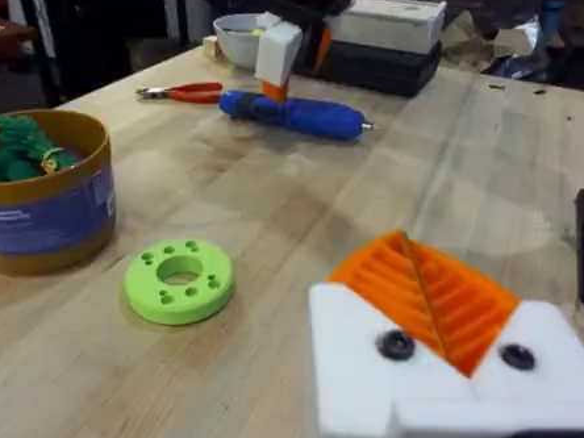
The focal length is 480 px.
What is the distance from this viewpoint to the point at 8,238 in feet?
1.241

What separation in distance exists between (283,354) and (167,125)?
1.402ft

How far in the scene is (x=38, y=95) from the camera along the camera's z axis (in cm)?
308.5

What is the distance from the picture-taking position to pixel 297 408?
0.317m

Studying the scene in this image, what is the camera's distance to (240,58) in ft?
2.773

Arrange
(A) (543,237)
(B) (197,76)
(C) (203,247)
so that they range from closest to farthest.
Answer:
(C) (203,247), (A) (543,237), (B) (197,76)

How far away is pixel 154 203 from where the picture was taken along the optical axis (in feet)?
1.675

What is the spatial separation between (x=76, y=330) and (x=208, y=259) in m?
0.115

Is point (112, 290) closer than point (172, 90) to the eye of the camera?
Yes

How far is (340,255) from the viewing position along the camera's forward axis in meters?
0.449

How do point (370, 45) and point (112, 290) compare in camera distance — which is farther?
point (370, 45)

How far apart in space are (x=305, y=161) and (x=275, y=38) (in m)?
0.149

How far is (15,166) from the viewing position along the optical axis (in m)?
0.415

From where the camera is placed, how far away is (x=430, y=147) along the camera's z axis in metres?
0.645

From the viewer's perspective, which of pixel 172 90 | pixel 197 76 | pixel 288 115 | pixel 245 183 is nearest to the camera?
pixel 245 183

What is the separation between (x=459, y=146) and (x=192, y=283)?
1.418 ft

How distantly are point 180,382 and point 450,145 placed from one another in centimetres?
48.3

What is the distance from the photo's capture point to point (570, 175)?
1.954 feet

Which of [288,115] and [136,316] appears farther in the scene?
[288,115]

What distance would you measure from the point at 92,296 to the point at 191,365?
0.114 m

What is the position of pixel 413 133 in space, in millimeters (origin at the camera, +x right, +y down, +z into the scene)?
(171, -120, 679)

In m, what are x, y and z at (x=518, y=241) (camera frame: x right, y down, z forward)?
(0.227, 0.022, 0.481)

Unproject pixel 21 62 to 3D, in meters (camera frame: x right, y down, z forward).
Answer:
(-1.987, -1.150, 3.524)
